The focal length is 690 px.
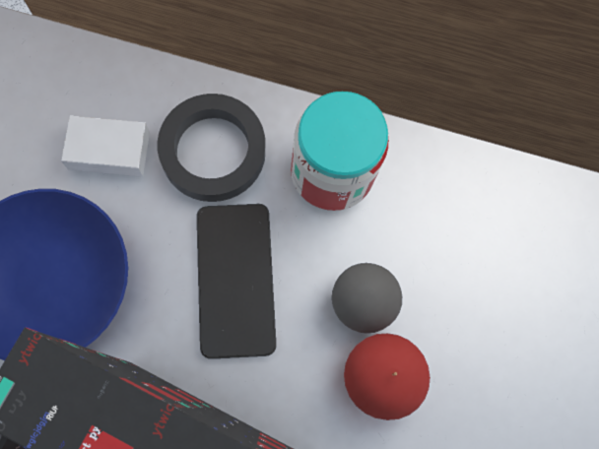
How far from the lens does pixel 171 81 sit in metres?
0.748

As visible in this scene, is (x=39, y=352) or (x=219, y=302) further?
(x=219, y=302)

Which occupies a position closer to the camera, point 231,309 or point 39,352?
point 39,352

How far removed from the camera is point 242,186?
2.300 ft

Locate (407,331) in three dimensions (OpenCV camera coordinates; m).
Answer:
(0.106, 0.105, 0.690)

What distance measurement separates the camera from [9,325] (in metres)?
0.662

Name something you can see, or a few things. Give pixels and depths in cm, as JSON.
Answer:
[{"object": "box", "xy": [105, 146], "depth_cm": 69.6}, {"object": "bowl", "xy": [37, 271], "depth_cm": 68.4}, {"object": "ball", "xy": [366, 297], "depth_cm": 63.0}, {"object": "jar", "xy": [338, 150], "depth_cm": 61.9}]

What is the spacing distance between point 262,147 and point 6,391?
402 millimetres

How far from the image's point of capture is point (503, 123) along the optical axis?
1152mm

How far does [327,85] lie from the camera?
1.196 meters

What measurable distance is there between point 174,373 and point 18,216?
0.724 feet

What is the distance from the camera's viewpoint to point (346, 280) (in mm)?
645

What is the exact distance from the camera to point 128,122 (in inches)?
27.69

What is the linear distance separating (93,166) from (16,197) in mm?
81

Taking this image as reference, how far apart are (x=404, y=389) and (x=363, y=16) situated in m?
0.565

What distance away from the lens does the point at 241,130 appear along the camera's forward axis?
2.408ft

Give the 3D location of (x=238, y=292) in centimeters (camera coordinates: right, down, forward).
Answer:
(-6.0, 6.8, 68.4)
